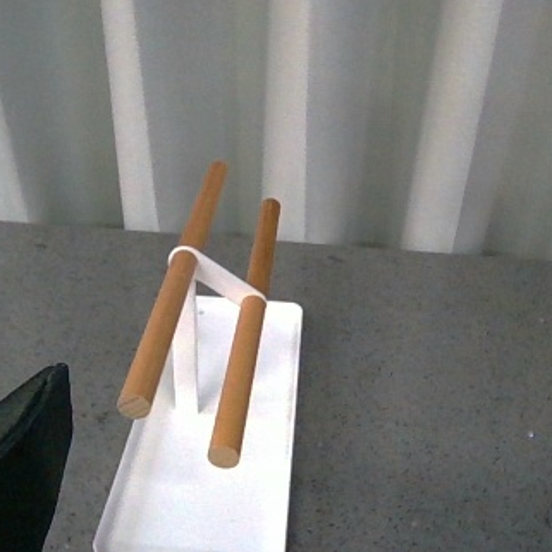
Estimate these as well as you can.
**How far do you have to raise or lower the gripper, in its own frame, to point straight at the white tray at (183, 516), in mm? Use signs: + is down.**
269

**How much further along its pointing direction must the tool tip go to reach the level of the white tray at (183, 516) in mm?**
195

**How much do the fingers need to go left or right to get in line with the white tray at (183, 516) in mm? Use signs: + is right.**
-68

